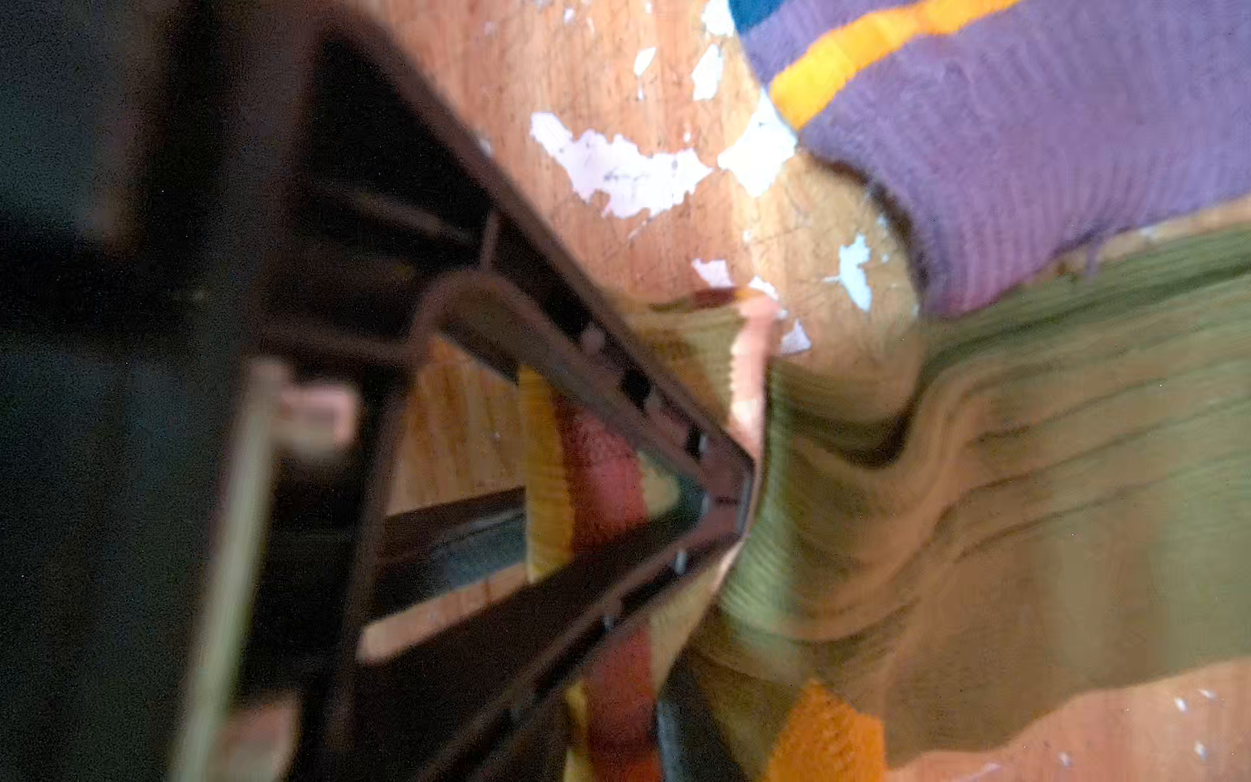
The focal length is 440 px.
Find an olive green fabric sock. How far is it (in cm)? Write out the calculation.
Pixel: (997, 555)
Opposite edges: (934, 324), (1052, 708)
Size in pixels = sqrt((1052 - 934)^2 + (708 - 324)^2) = 402 px
Actual size ≈ 9.1 cm
Distance = focal length * actual size / size in pixels = 440 * 9.1 / 402 = 10.0 cm
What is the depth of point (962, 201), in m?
0.074
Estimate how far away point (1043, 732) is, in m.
0.105
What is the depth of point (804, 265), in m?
0.096
